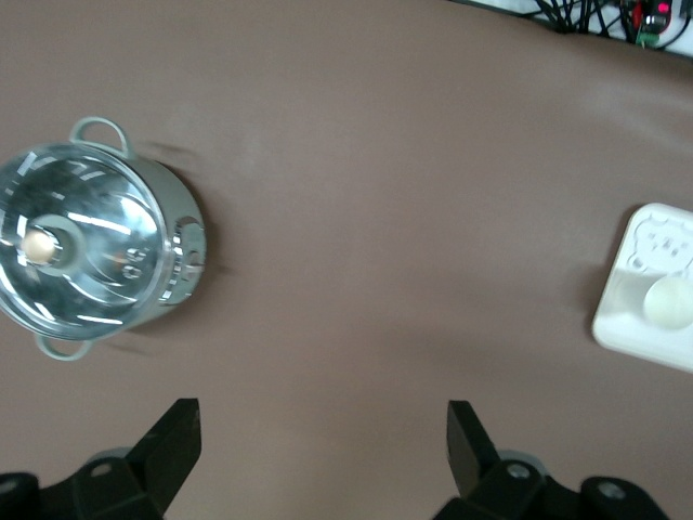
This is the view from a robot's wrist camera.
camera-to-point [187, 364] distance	0.661 m.
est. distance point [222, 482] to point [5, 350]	0.407 m.
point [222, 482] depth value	0.679 m.
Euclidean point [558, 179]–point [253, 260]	0.470 m.
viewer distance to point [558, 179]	0.615 m.
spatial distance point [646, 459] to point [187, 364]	0.738 m.
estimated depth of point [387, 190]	0.625 m.
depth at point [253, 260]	0.641 m.
